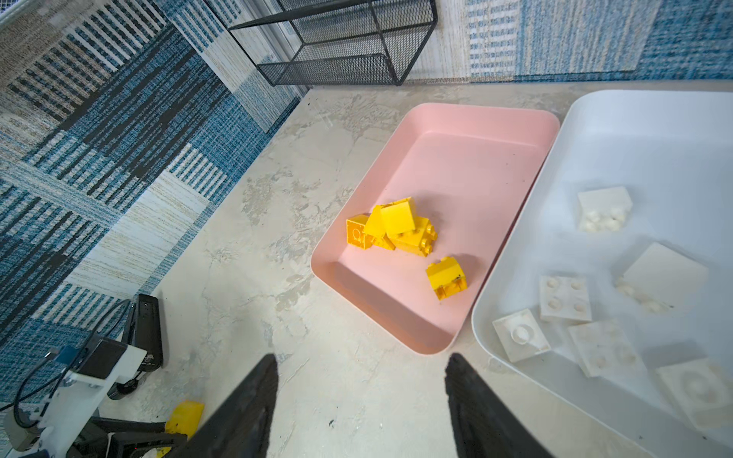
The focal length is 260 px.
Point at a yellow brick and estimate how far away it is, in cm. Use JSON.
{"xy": [357, 239], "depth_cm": 33.1}
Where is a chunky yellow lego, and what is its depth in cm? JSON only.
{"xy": [446, 275], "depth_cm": 24.2}
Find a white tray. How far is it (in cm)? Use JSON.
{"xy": [650, 142], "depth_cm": 25.2}
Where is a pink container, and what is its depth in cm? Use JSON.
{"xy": [462, 156], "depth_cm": 34.1}
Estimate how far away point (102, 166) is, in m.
0.46
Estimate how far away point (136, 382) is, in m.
0.39
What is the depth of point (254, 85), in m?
0.61
